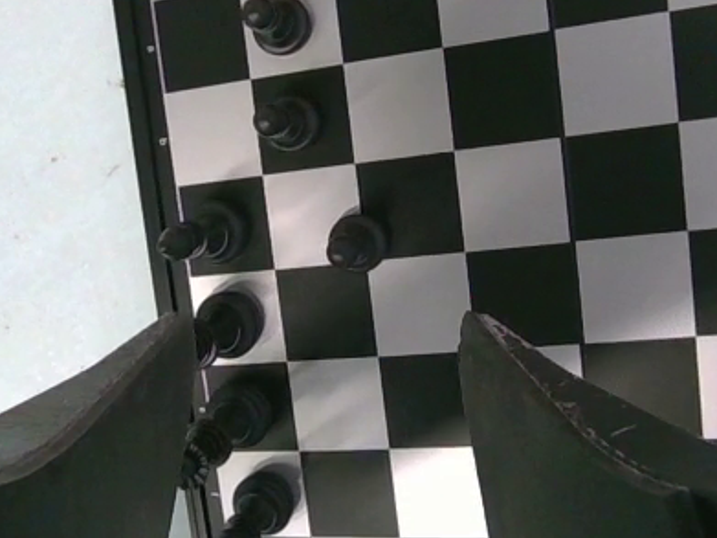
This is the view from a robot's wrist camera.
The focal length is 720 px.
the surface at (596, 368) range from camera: 25.0 centimetres
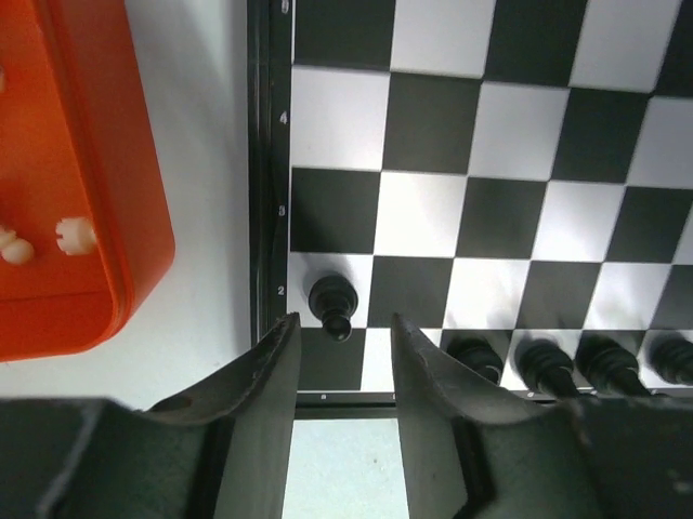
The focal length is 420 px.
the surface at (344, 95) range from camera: 15.6 centimetres
